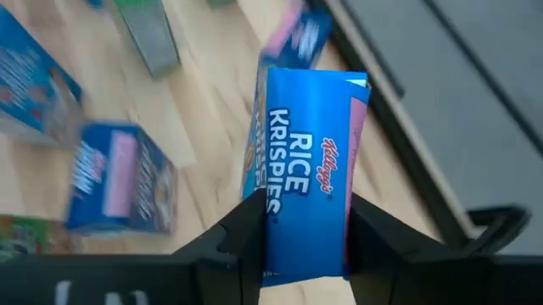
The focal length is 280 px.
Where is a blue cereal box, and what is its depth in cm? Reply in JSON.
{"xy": [123, 197], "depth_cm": 17.3}
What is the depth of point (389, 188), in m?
0.33
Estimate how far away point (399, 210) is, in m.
0.32
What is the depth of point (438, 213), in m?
0.32
